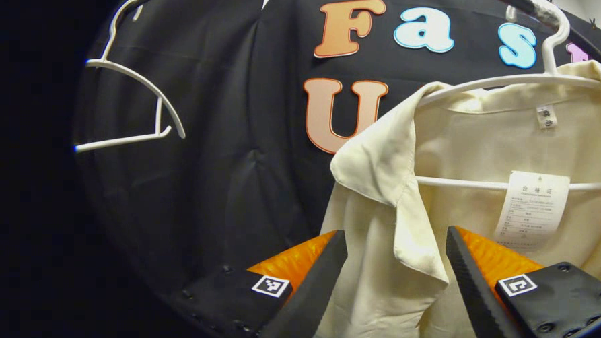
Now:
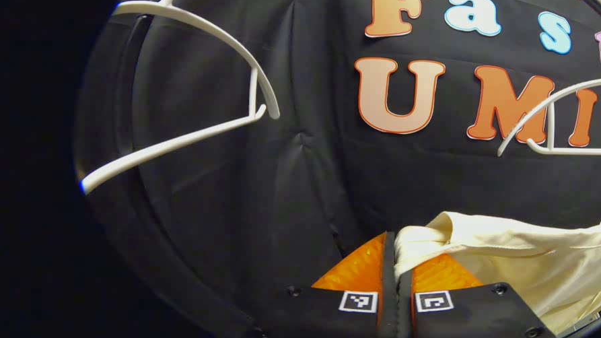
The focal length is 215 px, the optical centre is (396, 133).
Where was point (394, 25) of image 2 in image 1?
[341, 45]
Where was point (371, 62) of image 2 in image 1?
[318, 82]
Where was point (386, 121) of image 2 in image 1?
[330, 142]
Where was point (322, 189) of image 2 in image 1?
[275, 206]
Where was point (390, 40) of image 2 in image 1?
[337, 60]
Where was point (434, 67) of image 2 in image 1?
[376, 88]
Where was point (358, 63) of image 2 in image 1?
[306, 84]
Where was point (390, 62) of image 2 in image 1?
[335, 83]
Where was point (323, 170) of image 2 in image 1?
[275, 187]
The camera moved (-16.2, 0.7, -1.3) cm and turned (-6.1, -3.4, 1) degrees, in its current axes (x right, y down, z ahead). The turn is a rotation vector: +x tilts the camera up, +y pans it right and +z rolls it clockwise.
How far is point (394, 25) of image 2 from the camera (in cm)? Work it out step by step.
Match in image 1: (341, 45)
Lens distortion: too large to triangulate
Estimated depth ~ 72.5 cm
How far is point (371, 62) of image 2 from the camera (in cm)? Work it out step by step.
Match in image 1: (318, 82)
Lens distortion: too large to triangulate
Estimated depth ~ 76.5 cm
